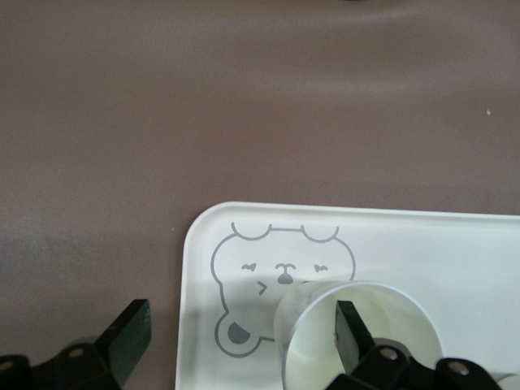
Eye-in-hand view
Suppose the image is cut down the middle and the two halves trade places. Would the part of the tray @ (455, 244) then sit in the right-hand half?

no

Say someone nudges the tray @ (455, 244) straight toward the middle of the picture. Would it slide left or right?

left

